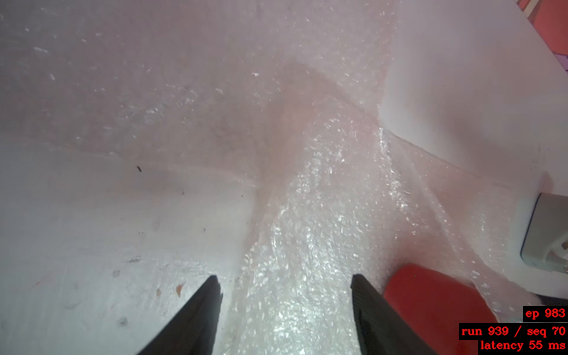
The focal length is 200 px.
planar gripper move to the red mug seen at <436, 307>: Right by 125 mm, down by 75 mm
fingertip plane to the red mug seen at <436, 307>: 36 mm
